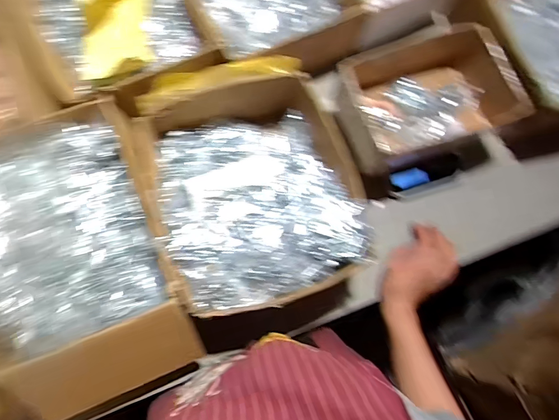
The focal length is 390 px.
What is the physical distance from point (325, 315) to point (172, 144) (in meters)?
0.361

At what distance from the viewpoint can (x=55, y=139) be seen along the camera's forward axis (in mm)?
555

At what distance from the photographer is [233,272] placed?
0.517m

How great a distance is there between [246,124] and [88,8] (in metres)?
0.314

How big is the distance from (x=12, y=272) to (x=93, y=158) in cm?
18.8

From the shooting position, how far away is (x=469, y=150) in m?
0.678

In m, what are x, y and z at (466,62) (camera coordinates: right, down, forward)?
(0.309, -0.245, 0.667)

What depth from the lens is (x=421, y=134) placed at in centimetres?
65.5

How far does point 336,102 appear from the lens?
0.671m

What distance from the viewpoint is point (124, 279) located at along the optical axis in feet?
1.722

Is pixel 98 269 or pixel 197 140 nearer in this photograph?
pixel 98 269

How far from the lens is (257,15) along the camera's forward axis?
70.0 cm

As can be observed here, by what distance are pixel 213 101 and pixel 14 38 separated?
30.3 centimetres

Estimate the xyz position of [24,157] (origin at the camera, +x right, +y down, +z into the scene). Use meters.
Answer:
(-0.369, -0.076, 0.547)

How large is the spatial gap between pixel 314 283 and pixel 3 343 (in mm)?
400

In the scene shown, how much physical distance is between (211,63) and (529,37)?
0.638 m

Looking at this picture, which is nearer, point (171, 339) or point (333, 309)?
point (171, 339)

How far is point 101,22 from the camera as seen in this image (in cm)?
62.8

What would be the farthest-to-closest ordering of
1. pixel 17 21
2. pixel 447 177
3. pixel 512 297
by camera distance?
pixel 512 297
pixel 447 177
pixel 17 21

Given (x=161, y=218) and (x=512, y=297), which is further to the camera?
(x=512, y=297)

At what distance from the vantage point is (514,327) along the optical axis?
2.881 ft

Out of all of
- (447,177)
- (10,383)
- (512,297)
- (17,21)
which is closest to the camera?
(10,383)

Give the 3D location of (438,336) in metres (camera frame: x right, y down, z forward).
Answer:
(0.393, 0.312, 0.992)
